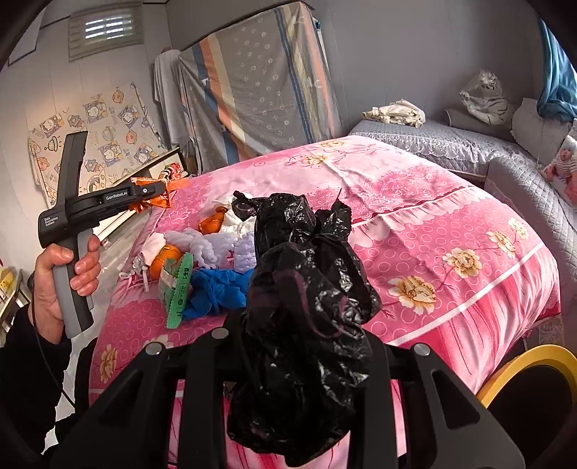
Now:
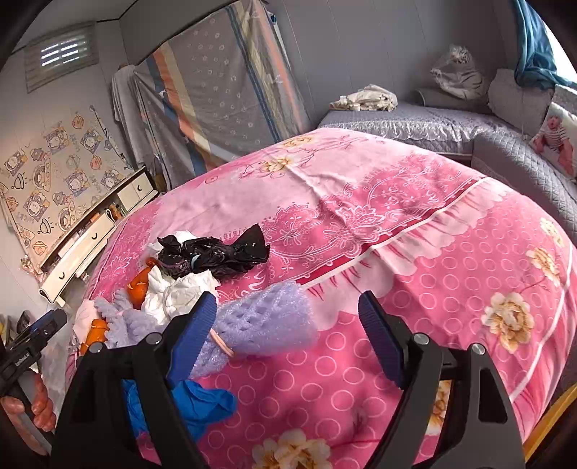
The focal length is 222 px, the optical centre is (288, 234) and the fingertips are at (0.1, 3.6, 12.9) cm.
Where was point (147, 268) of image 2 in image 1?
[218, 213]
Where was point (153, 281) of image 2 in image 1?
[229, 218]
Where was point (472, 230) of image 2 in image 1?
[448, 214]
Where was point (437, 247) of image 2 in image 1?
[421, 220]
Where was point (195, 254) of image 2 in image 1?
[261, 205]
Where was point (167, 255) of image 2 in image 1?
[240, 204]
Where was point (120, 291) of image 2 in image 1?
[190, 228]
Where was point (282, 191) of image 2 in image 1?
[320, 177]
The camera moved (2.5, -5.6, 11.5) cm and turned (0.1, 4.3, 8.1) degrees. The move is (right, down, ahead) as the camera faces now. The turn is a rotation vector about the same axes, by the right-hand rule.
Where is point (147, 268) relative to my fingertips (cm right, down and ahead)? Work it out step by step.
In image 1: (218, 213)
Lens distortion: too large to triangulate
Estimated depth ≈ 22.2 cm
Right of the camera ≈ -16.7 cm
Down from the camera ≈ 4.0 cm
From the fingertips = (right, down, depth) - fingertips = (-16.7, 4.0, 22.2) - (0.1, 3.6, 12.9) = (-16.8, 0.4, 9.3) cm
Is that point where the fingertips would close? no
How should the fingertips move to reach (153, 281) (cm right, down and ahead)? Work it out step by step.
In image 1: (229, 218)
Lens distortion: too large to triangulate
Estimated depth ≈ 18.8 cm
Right of the camera ≈ -13.4 cm
Down from the camera ≈ 4.7 cm
From the fingertips = (right, down, depth) - fingertips = (-13.4, 4.7, 18.8) - (0.1, 3.6, 12.9) = (-13.5, 1.1, 5.9) cm
Is that point where the fingertips would close? no
